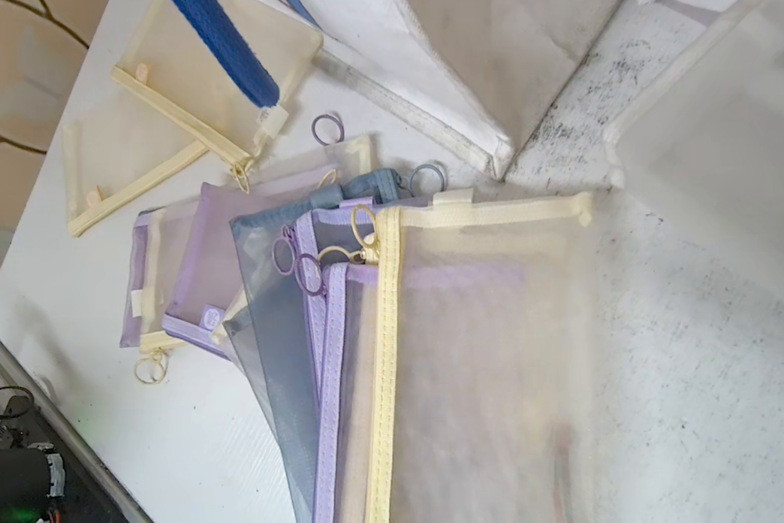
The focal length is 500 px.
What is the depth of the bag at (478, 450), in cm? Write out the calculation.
Actual span ≈ 12.4 cm
Opposite edges: (368, 450), (593, 451)
Span in pixels = √((593 − 368)² + (451 − 450)²) = 225 px
Depth = focal length × actual span / span in pixels = 500 × 12.4 / 225 = 27.6 cm
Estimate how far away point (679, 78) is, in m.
0.23
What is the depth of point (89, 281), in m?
0.51
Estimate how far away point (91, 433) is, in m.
0.48
